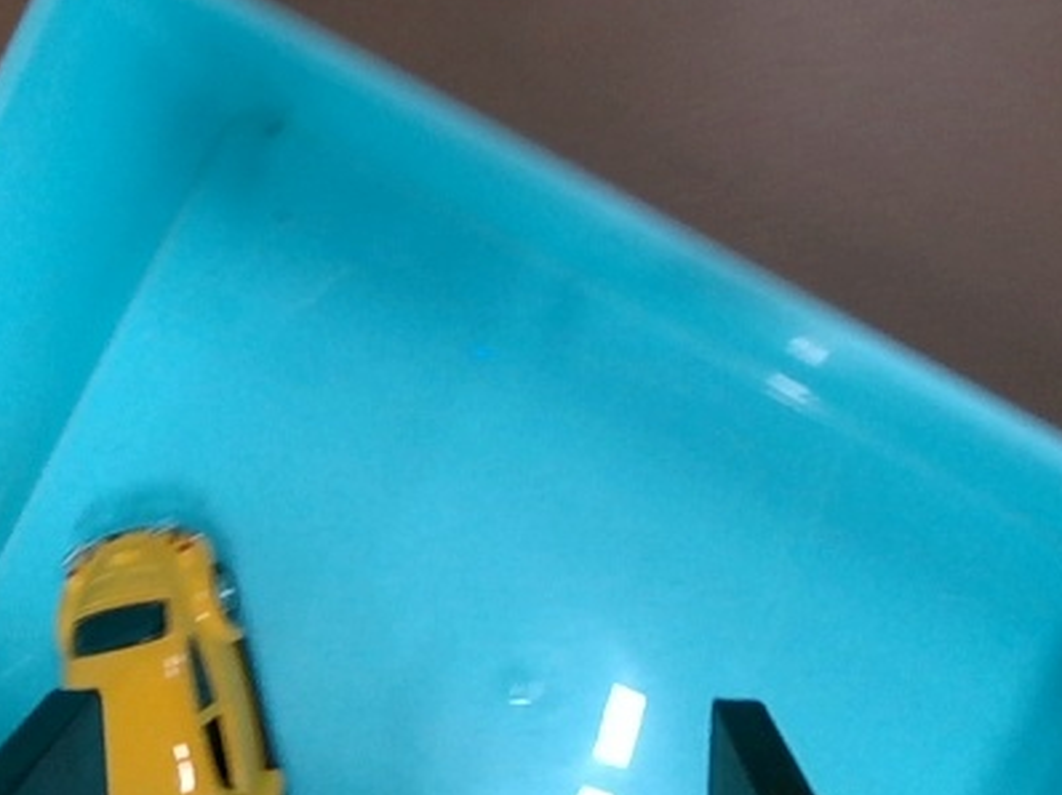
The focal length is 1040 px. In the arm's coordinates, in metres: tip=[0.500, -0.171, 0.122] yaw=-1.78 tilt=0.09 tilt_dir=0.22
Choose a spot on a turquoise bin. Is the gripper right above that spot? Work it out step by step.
Turquoise bin: pixel (526, 462)
Spot straight below the gripper: (461, 537)
Offset right in the picture ≈ 0.019 m
Offset up in the picture ≈ 0.021 m
Picture right, in the arm's axes = (cos(yaw), sin(yaw)) = (cos(-1.78), sin(-1.78)) = (-0.208, -0.978)
Picture up, in the arm's axes = (-sin(yaw), cos(yaw)) = (0.978, -0.208)
Move = offset right × picture right + offset up × picture up = 0.019 × (-0.208, -0.978) + 0.021 × (0.978, -0.208) = (0.017, -0.023) m
Target = tip + move = (0.500, -0.171) + (0.017, -0.023) = (0.517, -0.194) m
Distance to move = √(0.017² + (-0.023)²) = 0.029 m
Lined up (within 0.02 m)? 0.029 ≥ 0.02, so no
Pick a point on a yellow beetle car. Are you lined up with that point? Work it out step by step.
Yellow beetle car: pixel (148, 622)
Spot straight below the gripper: (461, 537)
Offset right in the picture ≈ -0.082 m
Offset up in the picture ≈ -0.015 m
Picture right, in the arm's axes = (cos(yaw), sin(yaw)) = (cos(-1.78), sin(-1.78)) = (-0.208, -0.978)
Picture up, in the arm's axes = (-sin(yaw), cos(yaw)) = (0.978, -0.208)
Move = offset right × picture right + offset up × picture up = -0.082 × (-0.208, -0.978) + (-0.015) × (0.978, -0.208) = (0.002, 0.083) m
Target = tip + move = (0.500, -0.171) + (0.002, 0.083) = (0.502, -0.088) m
Distance to move = √(0.002² + 0.083²) = 0.083 m
Lined up (within 0.02 m)? 0.083 ≥ 0.02, so no
